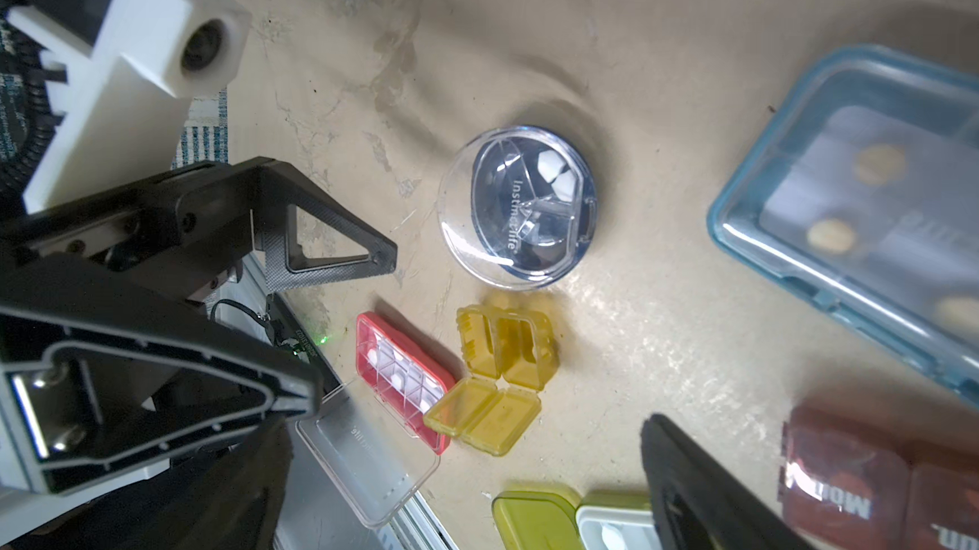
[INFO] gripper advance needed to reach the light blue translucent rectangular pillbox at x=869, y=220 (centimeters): 4.8
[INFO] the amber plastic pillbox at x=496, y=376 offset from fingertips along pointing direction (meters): 0.100
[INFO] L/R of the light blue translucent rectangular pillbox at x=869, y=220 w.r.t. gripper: right
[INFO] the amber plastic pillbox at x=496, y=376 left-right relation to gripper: right
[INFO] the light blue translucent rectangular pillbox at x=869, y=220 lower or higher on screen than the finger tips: higher
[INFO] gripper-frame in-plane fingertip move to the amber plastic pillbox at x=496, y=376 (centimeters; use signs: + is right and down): (1.6, 8.6)
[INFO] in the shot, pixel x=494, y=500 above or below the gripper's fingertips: below
